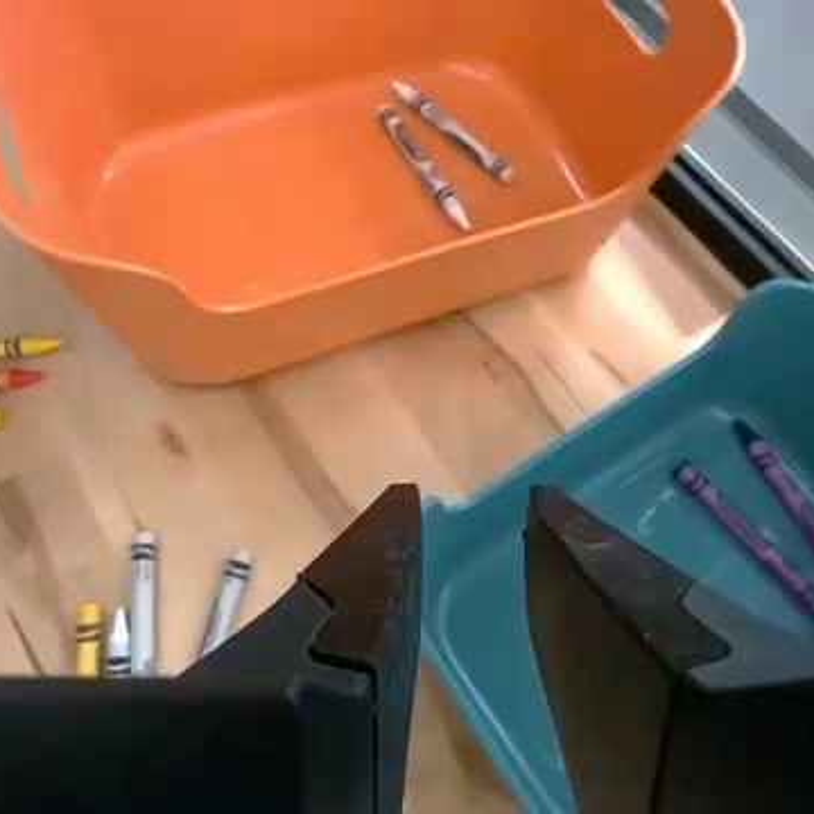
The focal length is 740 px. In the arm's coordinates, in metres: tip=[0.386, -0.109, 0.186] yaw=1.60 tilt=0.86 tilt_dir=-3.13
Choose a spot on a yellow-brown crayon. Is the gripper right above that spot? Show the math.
Yellow-brown crayon: pixel (91, 611)
Going straight down, the gripper lands at: (443, 662)
Offset right in the picture ≈ -0.129 m
Offset up in the picture ≈ 0.025 m
Picture right, in the arm's axes = (cos(yaw), sin(yaw)) = (cos(1.60), sin(1.60)) = (-0.029, 1.000)
Picture up, in the arm's axes = (-sin(yaw), cos(yaw)) = (-1.000, -0.029)
Move = offset right × picture right + offset up × picture up = -0.129 × (-0.029, 1.000) + 0.025 × (-1.000, -0.029) = (-0.021, -0.130) m
New position = tip + move = (0.386, -0.109) + (-0.021, -0.130) = (0.365, -0.239) m
Distance to move = √((-0.021)² + (-0.130)²) = 0.132 m
Lined up (within 0.02 m)? 0.132 ≥ 0.02, so no
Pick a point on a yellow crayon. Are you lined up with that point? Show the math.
Yellow crayon: pixel (21, 347)
Going straight down, the gripper lands at: (443, 662)
Offset right in the picture ≈ -0.181 m
Offset up in the picture ≈ 0.137 m
Picture right, in the arm's axes = (cos(yaw), sin(yaw)) = (cos(1.60), sin(1.60)) = (-0.029, 1.000)
Picture up, in the arm's axes = (-sin(yaw), cos(yaw)) = (-1.000, -0.029)
Move = offset right × picture right + offset up × picture up = -0.181 × (-0.029, 1.000) + 0.137 × (-1.000, -0.029) = (-0.132, -0.185) m
New position = tip + move = (0.386, -0.109) + (-0.132, -0.185) = (0.254, -0.294) m
Distance to move = √((-0.132)² + (-0.185)²) = 0.227 m
Lined up (within 0.02 m)? 0.227 ≥ 0.02, so no
